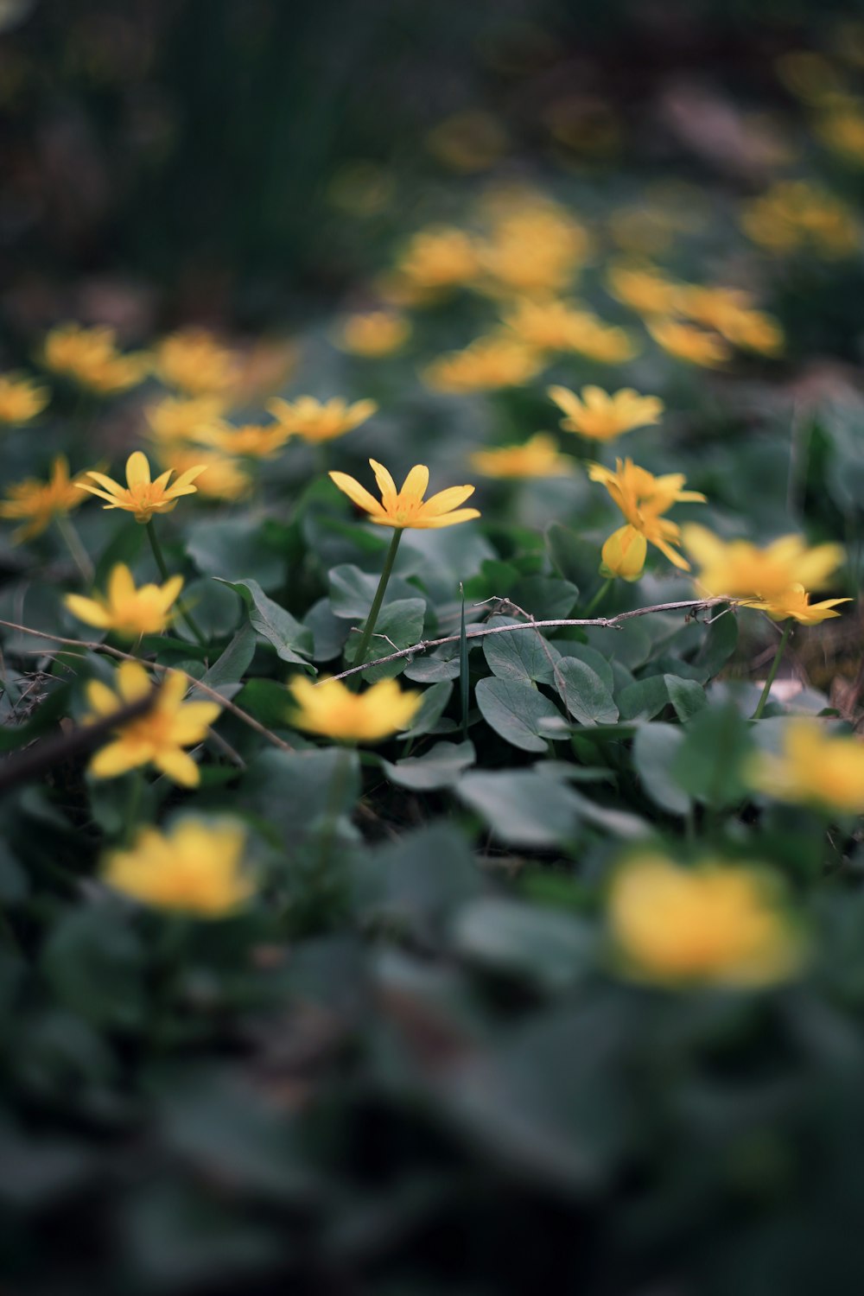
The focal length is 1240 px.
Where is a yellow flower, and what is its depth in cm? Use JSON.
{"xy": [700, 924], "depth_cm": 16.3}
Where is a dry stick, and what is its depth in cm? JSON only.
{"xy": [560, 622], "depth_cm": 26.5}
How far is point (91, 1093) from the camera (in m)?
0.190
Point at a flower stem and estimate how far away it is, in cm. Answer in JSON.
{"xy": [378, 600], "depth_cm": 26.0}
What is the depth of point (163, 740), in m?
0.220
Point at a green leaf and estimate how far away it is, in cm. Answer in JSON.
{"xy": [524, 941], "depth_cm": 18.9}
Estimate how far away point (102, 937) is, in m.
0.202
